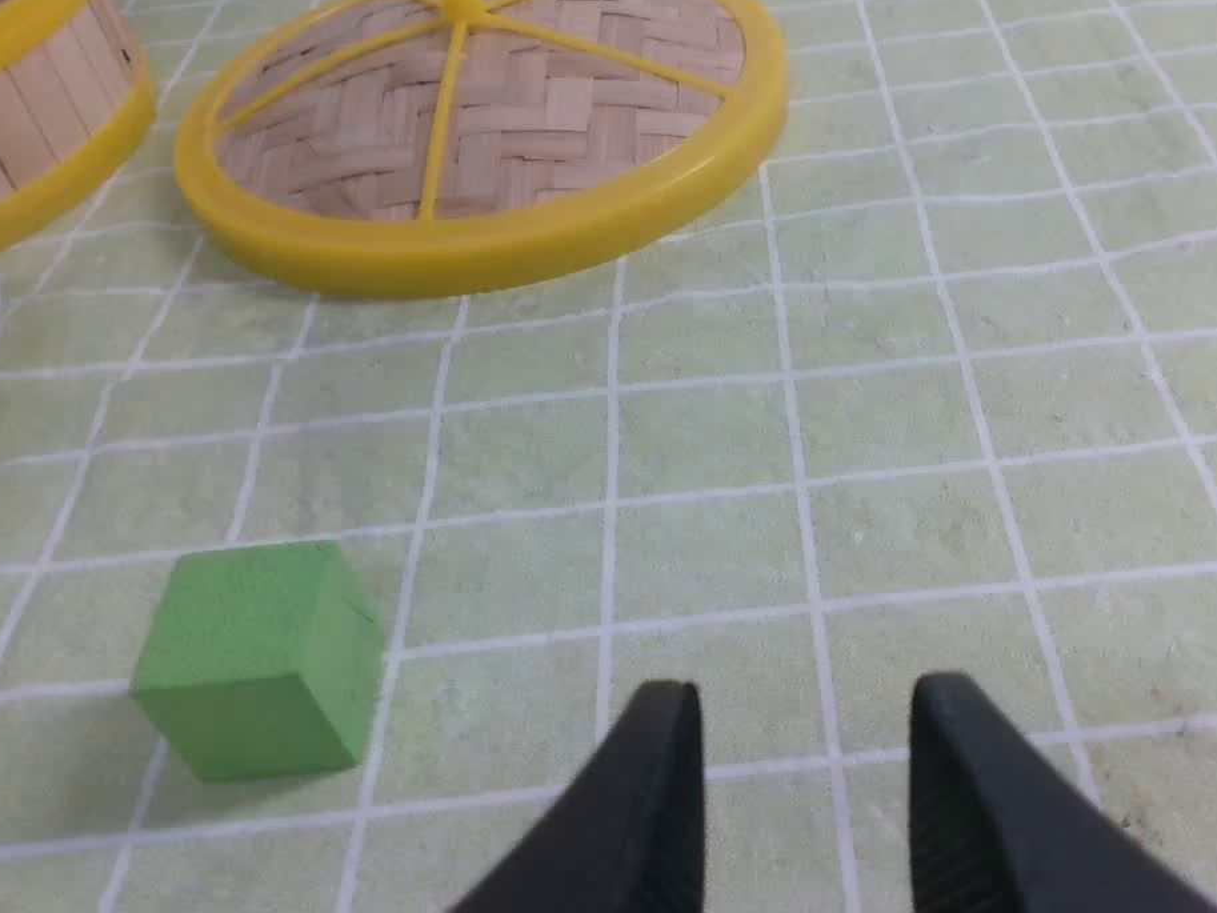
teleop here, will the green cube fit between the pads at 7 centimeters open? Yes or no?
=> Yes
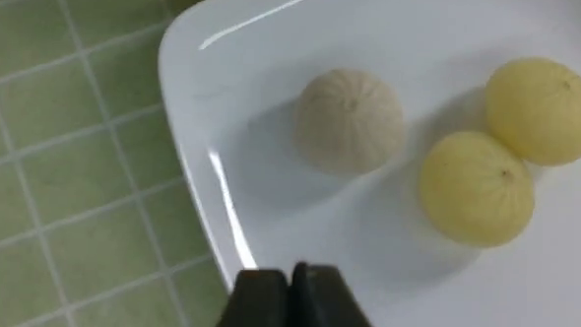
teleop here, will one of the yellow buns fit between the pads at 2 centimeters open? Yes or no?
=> No
